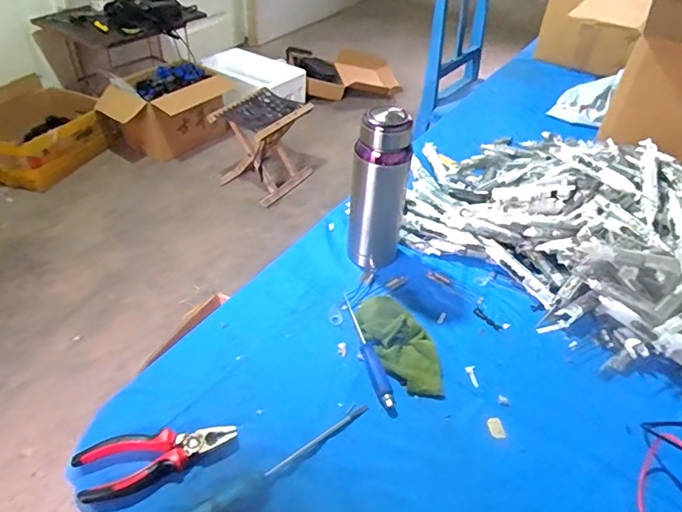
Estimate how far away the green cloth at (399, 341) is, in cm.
65.4
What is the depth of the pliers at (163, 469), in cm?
52.9
